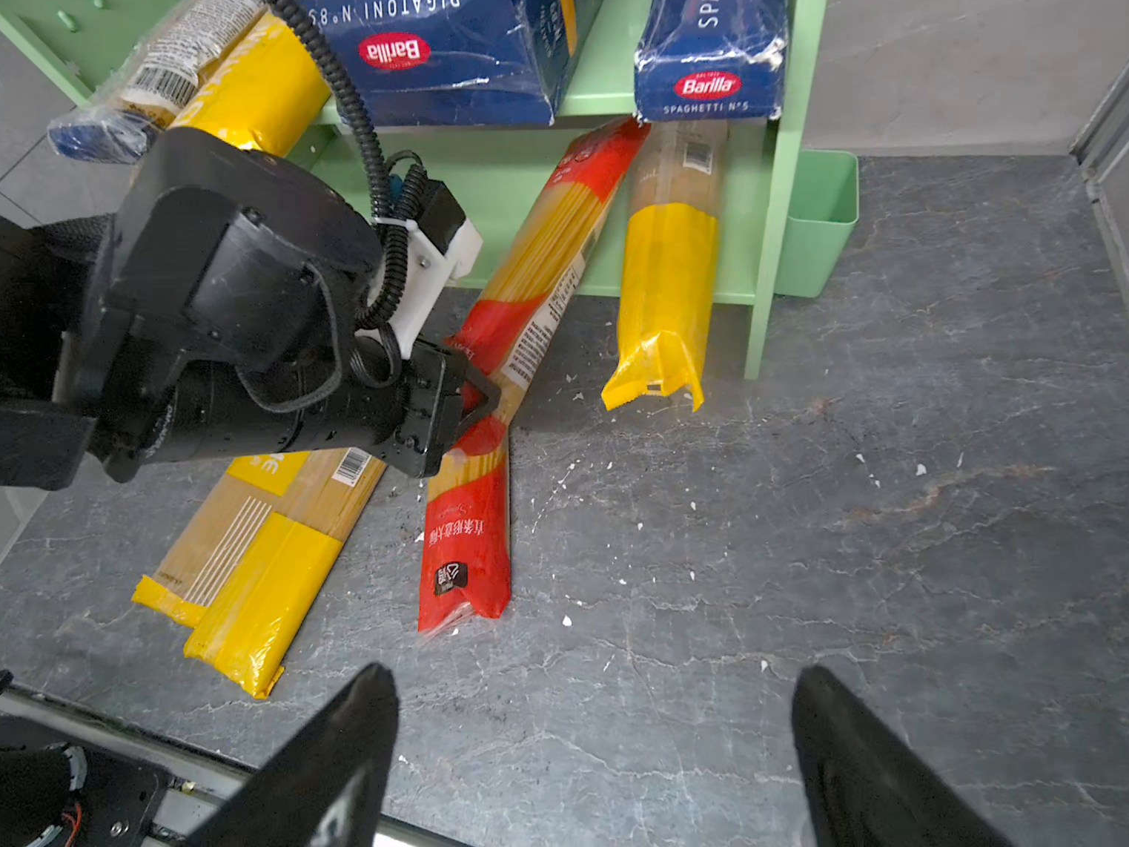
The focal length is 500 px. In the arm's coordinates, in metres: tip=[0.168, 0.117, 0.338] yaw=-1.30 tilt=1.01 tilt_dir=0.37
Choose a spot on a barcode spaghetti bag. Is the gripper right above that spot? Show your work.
Barcode spaghetti bag: at (516, 317)
Where the gripper would land: (669, 714)
Offset right in the picture ≈ -0.089 m
Offset up in the picture ≈ 0.226 m
Picture right, in the arm's axes = (cos(yaw), sin(yaw)) = (cos(-1.30), sin(-1.30)) = (0.267, -0.964)
Picture up, in the arm's axes = (-sin(yaw), cos(yaw)) = (0.964, 0.267)
Move = offset right × picture right + offset up × picture up = -0.089 × (0.267, -0.964) + 0.226 × (0.964, 0.267) = (0.194, 0.146) m
Target = tip + move = (0.168, 0.117) + (0.194, 0.146) = (0.362, 0.263) m
Distance to move = √(0.194² + 0.146²) = 0.243 m
Lined up (within 0.02 m)? 0.243 ≥ 0.02, so no
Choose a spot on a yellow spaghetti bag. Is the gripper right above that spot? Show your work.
Yellow spaghetti bag: at (674, 233)
Where the gripper would land: (669, 714)
Offset right in the picture ≈ 0.027 m
Offset up in the picture ≈ 0.287 m
Picture right, in the arm's axes = (cos(yaw), sin(yaw)) = (cos(-1.30), sin(-1.30)) = (0.267, -0.964)
Picture up, in the arm's axes = (-sin(yaw), cos(yaw)) = (0.964, 0.267)
Move = offset right × picture right + offset up × picture up = 0.027 × (0.267, -0.964) + 0.287 × (0.964, 0.267) = (0.284, 0.051) m
Target = tip + move = (0.168, 0.117) + (0.284, 0.051) = (0.452, 0.168) m
Distance to move = √(0.284² + 0.051²) = 0.289 m
Lined up (within 0.02 m)? 0.289 ≥ 0.02, so no
